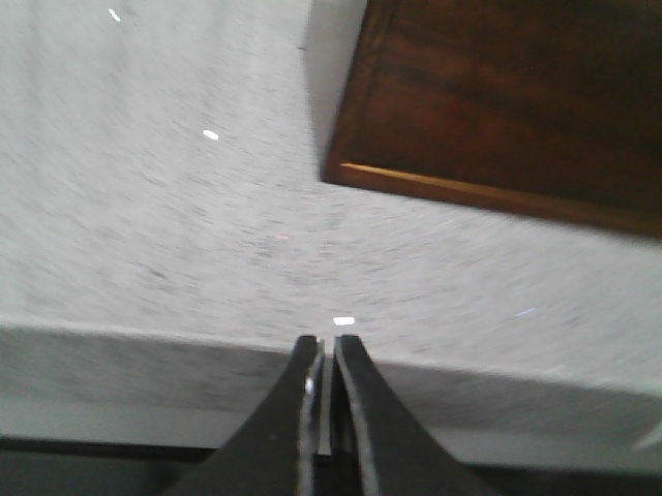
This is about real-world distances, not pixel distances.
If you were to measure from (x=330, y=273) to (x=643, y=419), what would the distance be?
0.516 feet

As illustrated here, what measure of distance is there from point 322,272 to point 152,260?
0.240 feet

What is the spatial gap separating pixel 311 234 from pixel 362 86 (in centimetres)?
8.2

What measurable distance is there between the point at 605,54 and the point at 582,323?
0.448 ft

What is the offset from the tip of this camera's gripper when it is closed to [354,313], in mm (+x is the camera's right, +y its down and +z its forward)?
(10, 4, 100)

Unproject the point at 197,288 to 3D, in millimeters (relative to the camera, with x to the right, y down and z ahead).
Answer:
(-54, 25, 205)

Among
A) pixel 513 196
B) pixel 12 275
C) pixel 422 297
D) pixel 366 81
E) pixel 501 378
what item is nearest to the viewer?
pixel 12 275

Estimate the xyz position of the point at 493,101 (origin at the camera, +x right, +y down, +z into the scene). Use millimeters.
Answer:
(87, -67, 275)

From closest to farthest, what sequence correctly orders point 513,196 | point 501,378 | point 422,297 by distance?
point 501,378, point 422,297, point 513,196

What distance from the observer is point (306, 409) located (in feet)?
0.266

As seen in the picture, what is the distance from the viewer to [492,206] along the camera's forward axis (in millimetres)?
314

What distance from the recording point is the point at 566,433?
0.235m

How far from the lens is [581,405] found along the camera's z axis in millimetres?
226

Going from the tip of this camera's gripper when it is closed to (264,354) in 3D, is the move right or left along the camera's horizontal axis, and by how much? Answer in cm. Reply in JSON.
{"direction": "left", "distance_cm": 2.5}

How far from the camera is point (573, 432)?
23.5 centimetres

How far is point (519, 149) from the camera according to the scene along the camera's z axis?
0.292 m

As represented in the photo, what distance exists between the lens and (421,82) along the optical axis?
0.266 metres

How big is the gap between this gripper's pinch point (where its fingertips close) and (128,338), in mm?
97

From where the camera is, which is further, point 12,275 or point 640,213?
point 640,213

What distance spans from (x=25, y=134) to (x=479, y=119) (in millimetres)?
241

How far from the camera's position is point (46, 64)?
1.121ft

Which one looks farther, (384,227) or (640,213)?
(640,213)

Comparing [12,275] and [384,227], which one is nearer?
[12,275]

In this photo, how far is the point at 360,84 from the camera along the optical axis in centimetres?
26.4

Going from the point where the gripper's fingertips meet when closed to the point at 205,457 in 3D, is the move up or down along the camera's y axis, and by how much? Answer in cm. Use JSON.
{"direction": "down", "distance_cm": 5.7}

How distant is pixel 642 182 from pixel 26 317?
0.326m

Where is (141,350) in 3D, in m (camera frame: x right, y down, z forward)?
(-0.069, 0.045, 0.185)
